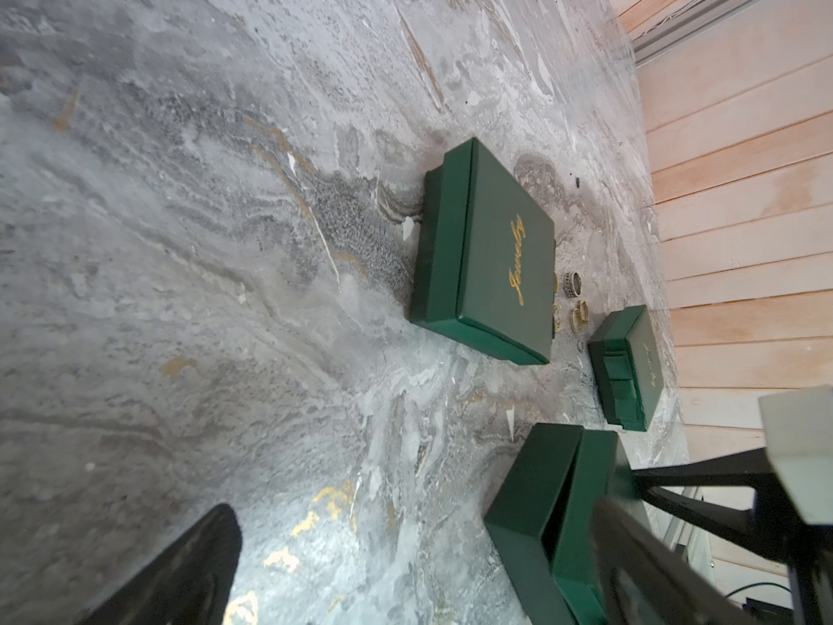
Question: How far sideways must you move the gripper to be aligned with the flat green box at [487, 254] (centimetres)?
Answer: right 3.4 centimetres

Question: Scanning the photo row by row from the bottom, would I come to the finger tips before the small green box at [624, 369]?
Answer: yes

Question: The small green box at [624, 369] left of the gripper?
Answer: no

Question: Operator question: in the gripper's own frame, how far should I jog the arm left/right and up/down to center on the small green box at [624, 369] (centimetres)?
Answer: right 17.8 centimetres, down 8.5 centimetres

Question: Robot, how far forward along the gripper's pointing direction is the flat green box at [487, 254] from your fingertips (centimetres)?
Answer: 9.4 centimetres

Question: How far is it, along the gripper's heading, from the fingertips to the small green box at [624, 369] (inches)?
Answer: 7.3 inches

